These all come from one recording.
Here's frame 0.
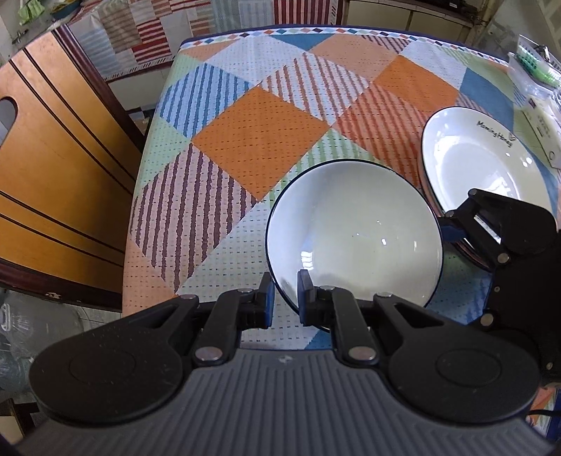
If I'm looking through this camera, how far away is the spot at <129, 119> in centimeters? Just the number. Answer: 43.3
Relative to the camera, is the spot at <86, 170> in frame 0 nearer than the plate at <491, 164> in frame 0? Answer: No
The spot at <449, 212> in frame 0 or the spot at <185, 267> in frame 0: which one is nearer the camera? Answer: spot at <449, 212> in frame 0
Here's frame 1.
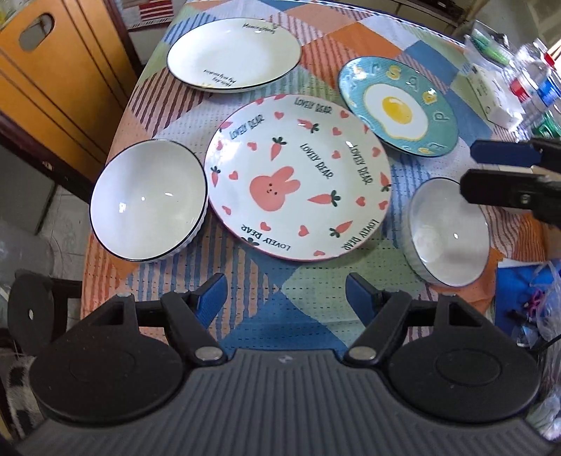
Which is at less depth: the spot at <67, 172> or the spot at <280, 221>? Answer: spot at <280, 221>
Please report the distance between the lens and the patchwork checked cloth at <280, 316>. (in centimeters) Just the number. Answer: 23.8
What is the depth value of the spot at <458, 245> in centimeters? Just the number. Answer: 26.0
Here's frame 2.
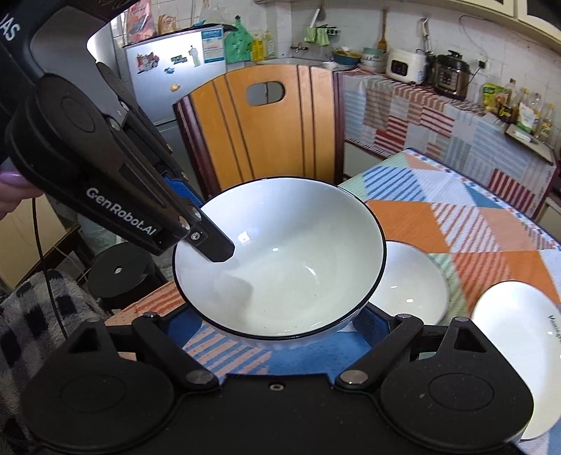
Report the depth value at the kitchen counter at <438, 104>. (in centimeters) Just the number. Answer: 94.0
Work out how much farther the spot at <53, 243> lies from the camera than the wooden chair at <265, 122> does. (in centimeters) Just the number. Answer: 27.6
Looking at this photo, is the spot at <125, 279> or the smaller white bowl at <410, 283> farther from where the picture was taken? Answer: spot at <125, 279>
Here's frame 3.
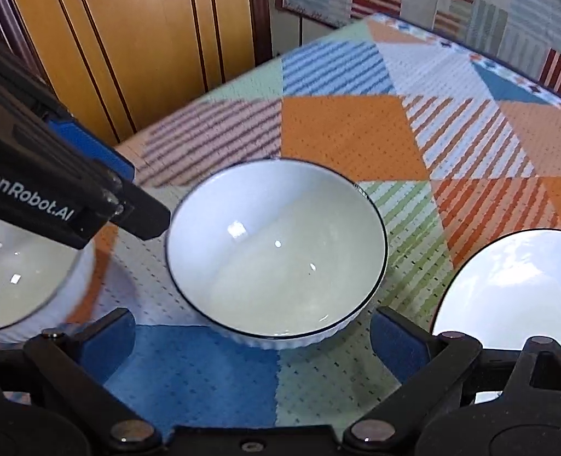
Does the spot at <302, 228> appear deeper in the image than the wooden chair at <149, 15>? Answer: No
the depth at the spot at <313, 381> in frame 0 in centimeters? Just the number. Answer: 5.1
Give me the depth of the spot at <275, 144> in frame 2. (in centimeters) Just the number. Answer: 56.1
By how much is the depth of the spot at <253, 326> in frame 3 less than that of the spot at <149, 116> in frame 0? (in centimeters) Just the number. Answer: 108.4
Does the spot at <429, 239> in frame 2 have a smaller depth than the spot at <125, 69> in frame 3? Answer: Yes
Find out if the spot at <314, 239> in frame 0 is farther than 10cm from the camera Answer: Yes
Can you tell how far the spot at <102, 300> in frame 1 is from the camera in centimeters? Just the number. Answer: 21.8
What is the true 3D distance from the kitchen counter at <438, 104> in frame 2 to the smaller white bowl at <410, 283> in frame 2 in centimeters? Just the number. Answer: 114.2
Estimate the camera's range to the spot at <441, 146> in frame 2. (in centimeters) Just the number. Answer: 103.8
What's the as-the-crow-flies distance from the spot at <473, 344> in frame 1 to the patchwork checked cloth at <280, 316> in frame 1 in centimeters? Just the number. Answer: 20.2
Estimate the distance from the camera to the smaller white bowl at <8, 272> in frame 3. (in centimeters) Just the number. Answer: 23.5
